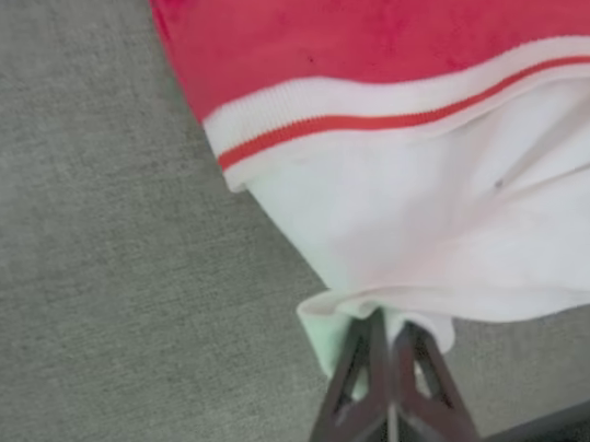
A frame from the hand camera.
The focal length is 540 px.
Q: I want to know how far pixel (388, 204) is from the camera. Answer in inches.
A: Roughly 5.9 in
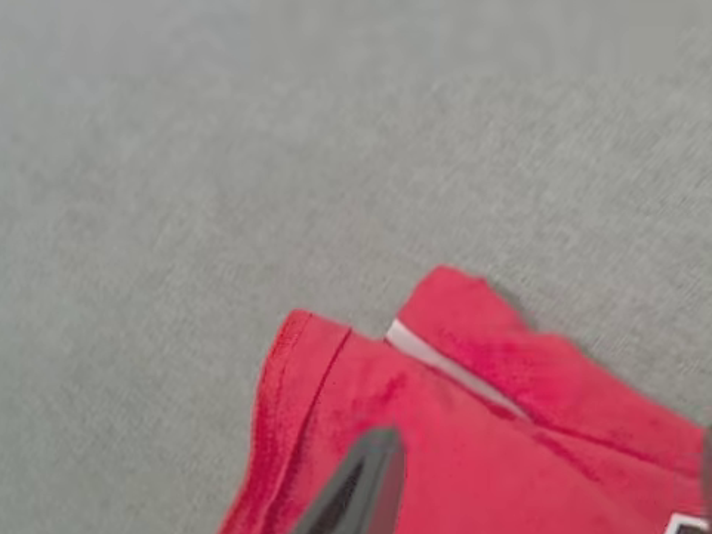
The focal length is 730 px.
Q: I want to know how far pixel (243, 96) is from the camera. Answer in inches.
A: Roughly 15.6 in
